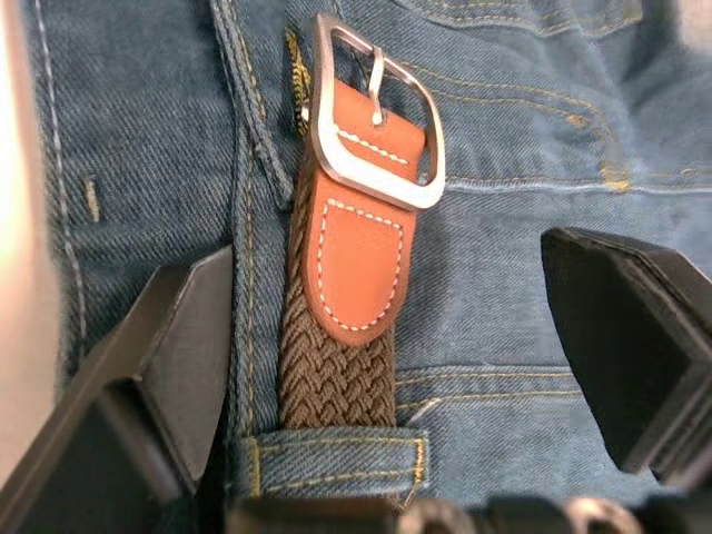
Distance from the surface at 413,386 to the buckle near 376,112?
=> It's about 6.9 cm.
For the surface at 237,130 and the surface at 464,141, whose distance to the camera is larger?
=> The surface at 464,141, by depth.
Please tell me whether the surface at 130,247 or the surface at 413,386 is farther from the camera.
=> The surface at 413,386 is further.
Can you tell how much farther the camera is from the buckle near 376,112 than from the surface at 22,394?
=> Just about 2.8 cm.
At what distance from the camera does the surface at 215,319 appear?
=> Close to 7.9 cm.
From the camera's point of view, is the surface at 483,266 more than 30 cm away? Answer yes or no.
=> no
